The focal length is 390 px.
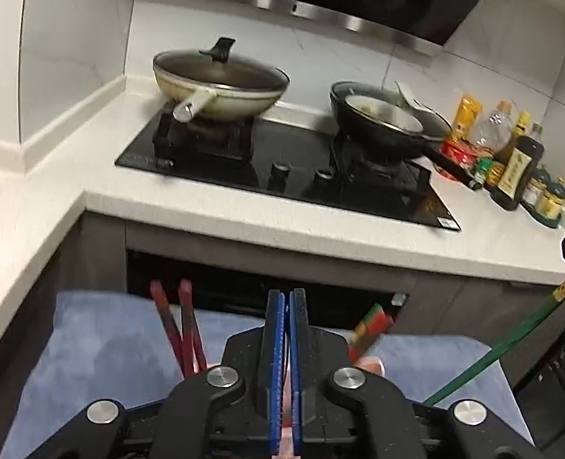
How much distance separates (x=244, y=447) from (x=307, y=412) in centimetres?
1.6

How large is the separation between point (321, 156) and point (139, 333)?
658mm

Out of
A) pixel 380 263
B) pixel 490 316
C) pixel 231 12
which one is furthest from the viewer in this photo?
pixel 231 12

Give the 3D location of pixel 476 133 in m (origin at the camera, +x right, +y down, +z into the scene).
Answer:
(0.657, -0.316, 1.167)

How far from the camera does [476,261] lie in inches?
29.25

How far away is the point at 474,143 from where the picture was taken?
3.760 feet

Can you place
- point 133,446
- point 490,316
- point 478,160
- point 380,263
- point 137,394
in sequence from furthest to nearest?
point 478,160, point 490,316, point 380,263, point 137,394, point 133,446

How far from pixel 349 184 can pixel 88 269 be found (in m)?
0.605

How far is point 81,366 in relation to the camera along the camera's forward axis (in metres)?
0.416

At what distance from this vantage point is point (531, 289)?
0.827 metres

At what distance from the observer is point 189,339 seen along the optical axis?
0.898 ft

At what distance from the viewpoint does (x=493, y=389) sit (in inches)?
20.76

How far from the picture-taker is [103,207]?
642 mm

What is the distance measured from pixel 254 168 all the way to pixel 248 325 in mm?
394

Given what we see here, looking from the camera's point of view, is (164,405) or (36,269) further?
(36,269)

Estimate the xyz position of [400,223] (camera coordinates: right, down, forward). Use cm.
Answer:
(24.8, -1.1, 79.5)

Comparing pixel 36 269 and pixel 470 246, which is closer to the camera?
pixel 36 269

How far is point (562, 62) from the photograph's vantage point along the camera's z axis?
104.4 cm

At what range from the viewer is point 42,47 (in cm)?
55.4

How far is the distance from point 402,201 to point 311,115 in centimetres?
43.8

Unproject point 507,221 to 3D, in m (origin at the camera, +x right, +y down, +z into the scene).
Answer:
(0.627, -0.012, 0.958)

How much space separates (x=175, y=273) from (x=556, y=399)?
1387 millimetres

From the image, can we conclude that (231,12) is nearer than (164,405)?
No
